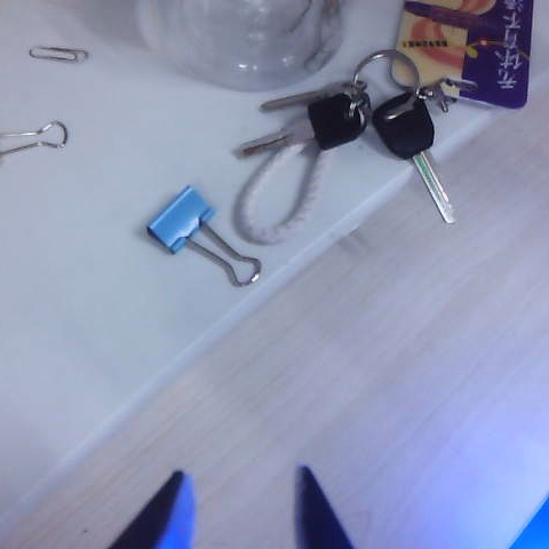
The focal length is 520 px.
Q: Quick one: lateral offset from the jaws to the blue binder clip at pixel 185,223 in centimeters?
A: 3.8 cm left.
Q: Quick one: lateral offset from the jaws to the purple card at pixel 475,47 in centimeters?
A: 9.8 cm right.
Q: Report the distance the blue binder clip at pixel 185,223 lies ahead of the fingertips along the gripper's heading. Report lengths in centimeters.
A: 13.3 cm.
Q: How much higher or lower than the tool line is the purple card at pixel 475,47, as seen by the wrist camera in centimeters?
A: 5.2 cm up.
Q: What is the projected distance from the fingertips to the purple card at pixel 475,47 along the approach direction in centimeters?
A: 22.4 cm.
